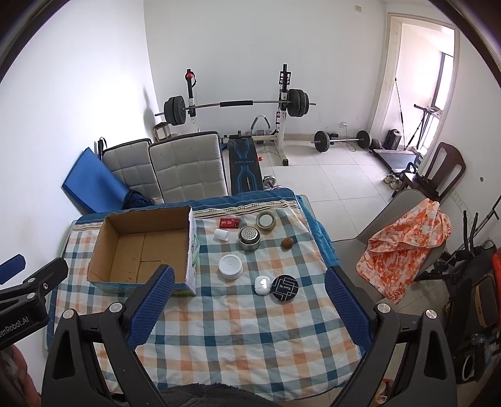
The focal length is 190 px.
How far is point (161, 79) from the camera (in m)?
1.666
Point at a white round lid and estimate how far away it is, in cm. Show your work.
Pixel: (231, 266)
Opposite edges: (230, 254), (230, 280)
Span in the image = 280 - 254 = 26 px
Actual span ≈ 7.5 cm
Distance from the camera = focal length × actual span / span in the image = 190 × 7.5 / 26 = 54.8 cm
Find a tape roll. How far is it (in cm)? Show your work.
Pixel: (265, 220)
Opposite edges: (255, 221), (276, 221)
Span in the image = 276 - 255 = 21 px
Actual span ≈ 6.7 cm
Distance from the camera = focal length × actual span / span in the image = 190 × 6.7 / 21 = 60.6 cm
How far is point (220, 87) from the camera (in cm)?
186.6
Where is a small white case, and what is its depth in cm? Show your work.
Pixel: (262, 285)
Opposite edges: (262, 275), (262, 295)
Span in the image = 295 - 275 = 20 px
Actual span ≈ 5.6 cm
Distance from the camera = focal length × actual span / span in the image = 190 × 5.6 / 20 = 53.2 cm
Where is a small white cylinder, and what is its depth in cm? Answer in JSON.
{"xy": [221, 235], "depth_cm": 61.8}
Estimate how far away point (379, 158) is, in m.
2.277
